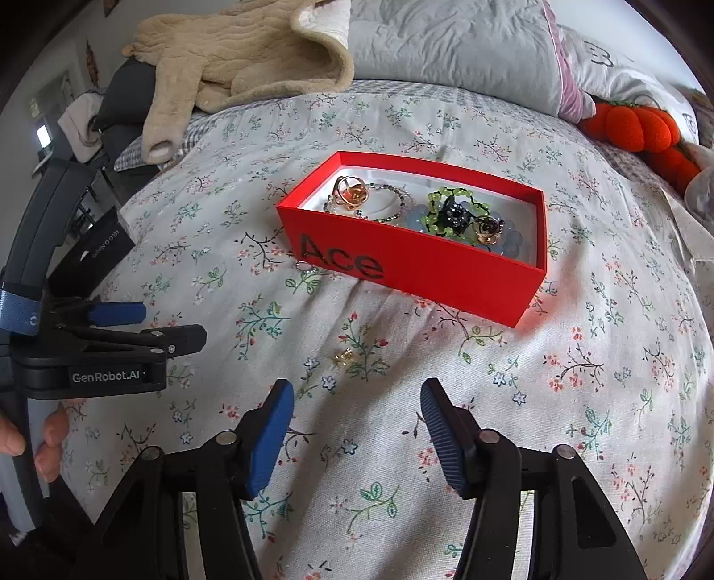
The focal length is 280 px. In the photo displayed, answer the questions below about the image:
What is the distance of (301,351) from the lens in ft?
0.580

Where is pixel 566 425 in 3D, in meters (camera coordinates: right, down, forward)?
(0.130, 0.069, 0.124)

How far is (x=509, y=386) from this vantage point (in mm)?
146

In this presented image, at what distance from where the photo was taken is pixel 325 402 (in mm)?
157

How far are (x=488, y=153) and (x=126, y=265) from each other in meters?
0.510

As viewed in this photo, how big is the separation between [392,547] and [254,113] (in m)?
0.681

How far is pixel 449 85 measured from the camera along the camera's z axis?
0.499 m

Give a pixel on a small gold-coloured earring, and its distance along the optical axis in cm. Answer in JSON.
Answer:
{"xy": [342, 356], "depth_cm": 17.2}

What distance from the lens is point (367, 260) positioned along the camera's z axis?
0.595 feet

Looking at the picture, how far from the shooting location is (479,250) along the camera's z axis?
0.130m

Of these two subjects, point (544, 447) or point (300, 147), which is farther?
point (300, 147)

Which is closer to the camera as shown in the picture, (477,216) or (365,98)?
(477,216)

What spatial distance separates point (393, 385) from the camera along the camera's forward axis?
0.494 feet

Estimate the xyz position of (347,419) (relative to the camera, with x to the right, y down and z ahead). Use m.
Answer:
(-0.006, 0.059, 0.146)

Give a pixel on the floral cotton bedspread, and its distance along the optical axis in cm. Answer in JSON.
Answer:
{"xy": [580, 402], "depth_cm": 13.0}

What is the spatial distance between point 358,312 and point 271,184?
0.208m

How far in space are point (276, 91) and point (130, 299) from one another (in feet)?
1.716

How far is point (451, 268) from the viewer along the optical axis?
5.93 inches

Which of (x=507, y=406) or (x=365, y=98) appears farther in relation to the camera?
(x=365, y=98)
